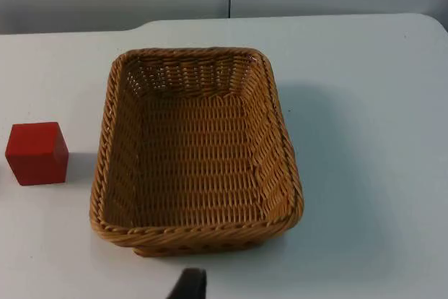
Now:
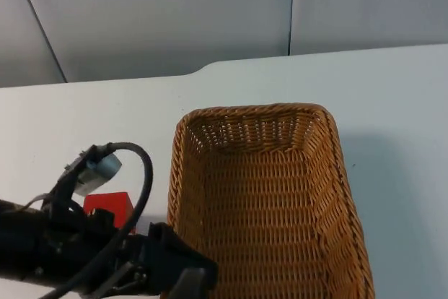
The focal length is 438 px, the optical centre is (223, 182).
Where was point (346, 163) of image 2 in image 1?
[281, 109]
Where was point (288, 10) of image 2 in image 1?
out of view
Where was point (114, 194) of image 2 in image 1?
[42, 124]
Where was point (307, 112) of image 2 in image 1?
[244, 55]
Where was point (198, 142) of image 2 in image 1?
[136, 83]
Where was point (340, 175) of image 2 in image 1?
[275, 107]
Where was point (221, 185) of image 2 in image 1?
[159, 125]
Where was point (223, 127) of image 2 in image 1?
[161, 70]
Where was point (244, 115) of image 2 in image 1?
[182, 57]
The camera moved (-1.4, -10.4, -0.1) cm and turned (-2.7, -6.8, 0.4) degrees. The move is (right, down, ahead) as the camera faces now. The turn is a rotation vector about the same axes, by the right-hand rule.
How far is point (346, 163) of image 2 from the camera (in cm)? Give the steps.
Match in image 1: (281, 109)
Lens distortion: small
Corrected for the turn = (281, 109) rotated by (2.7, 6.8, -0.4) degrees = (335, 85)
Disparity in y = 85 - 163 = -78 px
Pixels from centre = 85 - 182 = -97 px
Depth = (focal length * move down - pixels from centre * move ahead) / disparity = (438 * (-10.4) - (-97) * (-0.1)) / (-78) = (-4555.2 - 9.7) / (-78) = -4564.9 / (-78) = 58.5 cm
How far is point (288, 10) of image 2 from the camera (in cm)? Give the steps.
Match in image 1: out of view, so can't triangulate
Depth by eye: about 70.6 cm
